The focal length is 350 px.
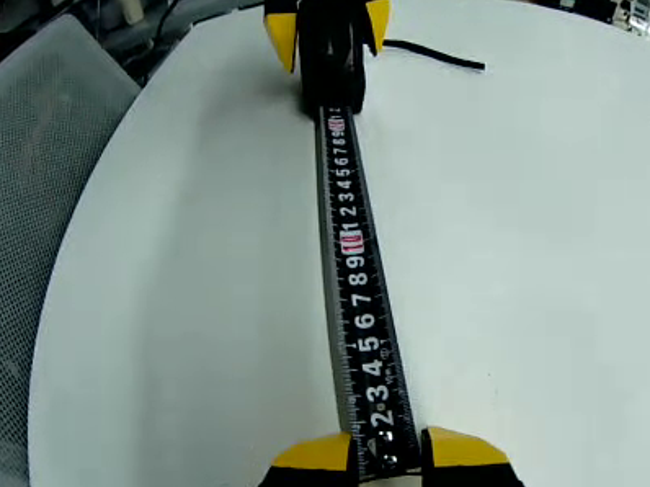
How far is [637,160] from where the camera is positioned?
19.8 centimetres

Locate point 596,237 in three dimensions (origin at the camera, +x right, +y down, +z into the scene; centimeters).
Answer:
(16.0, -0.7, 16.0)

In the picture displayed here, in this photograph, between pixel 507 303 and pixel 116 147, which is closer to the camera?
pixel 507 303

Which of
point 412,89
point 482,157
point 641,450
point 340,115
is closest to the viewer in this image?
point 641,450

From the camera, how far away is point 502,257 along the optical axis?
16.1 cm

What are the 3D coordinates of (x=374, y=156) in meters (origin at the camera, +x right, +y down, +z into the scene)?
(0.031, -0.057, 0.216)

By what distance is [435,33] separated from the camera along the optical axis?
0.350 m

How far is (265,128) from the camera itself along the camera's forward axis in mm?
250

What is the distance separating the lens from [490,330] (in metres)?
0.140

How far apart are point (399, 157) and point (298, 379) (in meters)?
0.147

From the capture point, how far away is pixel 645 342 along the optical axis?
0.118 meters

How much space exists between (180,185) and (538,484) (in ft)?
0.871

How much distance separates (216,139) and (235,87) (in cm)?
8.6

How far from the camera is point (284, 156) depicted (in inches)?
8.93

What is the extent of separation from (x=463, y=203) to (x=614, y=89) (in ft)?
1.050

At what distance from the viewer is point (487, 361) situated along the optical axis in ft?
0.433

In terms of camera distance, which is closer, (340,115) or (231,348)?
(231,348)

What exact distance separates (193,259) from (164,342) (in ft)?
0.162

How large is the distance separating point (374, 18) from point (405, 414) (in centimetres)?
26.2

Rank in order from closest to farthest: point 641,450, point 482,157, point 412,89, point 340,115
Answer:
point 641,450 < point 482,157 < point 340,115 < point 412,89

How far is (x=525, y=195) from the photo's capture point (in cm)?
18.5

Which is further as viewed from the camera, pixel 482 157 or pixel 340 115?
pixel 340 115

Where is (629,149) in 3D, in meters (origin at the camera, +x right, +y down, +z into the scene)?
(0.258, -0.092, 0.207)
